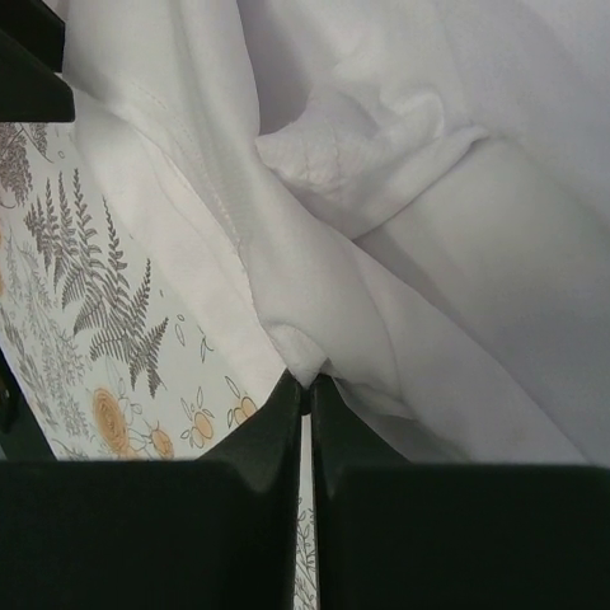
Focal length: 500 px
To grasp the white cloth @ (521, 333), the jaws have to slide right.
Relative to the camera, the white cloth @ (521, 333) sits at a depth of eleven centimetres.
